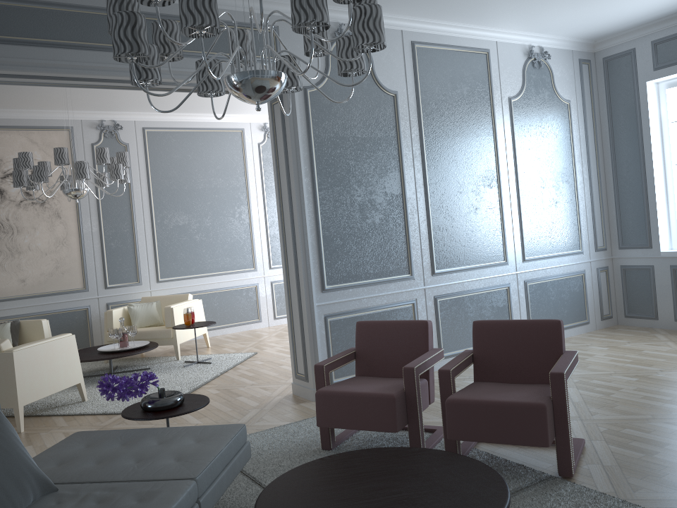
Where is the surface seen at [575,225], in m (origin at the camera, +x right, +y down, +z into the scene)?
(2.21, -0.27, 5.82)

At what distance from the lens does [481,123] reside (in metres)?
5.21

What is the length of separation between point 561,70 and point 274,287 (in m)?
4.36

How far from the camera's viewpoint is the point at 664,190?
5732mm

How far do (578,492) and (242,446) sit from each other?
1389 mm

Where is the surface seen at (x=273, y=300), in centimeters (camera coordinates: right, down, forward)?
(-85, 60, 819)

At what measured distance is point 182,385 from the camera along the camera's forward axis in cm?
517

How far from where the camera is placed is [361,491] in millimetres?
2220

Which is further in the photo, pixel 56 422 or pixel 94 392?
pixel 94 392

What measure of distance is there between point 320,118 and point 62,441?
2.66 meters

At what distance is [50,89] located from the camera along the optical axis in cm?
593

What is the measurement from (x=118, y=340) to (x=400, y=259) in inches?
131

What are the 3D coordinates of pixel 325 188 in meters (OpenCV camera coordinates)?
(-0.09, -0.47, 4.41)

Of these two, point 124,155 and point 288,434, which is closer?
point 288,434

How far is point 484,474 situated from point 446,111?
3378mm

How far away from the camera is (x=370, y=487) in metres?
2.25

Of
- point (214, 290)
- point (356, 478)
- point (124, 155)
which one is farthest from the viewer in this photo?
point (214, 290)

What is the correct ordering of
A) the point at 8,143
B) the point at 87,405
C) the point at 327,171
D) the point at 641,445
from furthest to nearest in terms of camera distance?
the point at 8,143 → the point at 87,405 → the point at 327,171 → the point at 641,445

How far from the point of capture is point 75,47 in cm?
355

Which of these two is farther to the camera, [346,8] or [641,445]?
[346,8]

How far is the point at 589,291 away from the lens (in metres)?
5.90

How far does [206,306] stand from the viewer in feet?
25.3

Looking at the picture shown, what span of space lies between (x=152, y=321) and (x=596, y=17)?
17.0 ft
